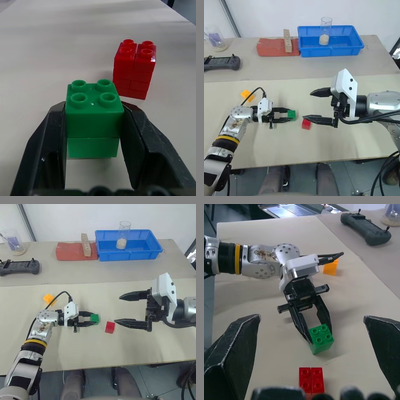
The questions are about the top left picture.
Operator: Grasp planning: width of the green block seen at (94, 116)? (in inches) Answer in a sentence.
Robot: That'd be about 1.1 in.
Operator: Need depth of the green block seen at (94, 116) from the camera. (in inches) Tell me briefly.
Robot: 3.2 in or so.
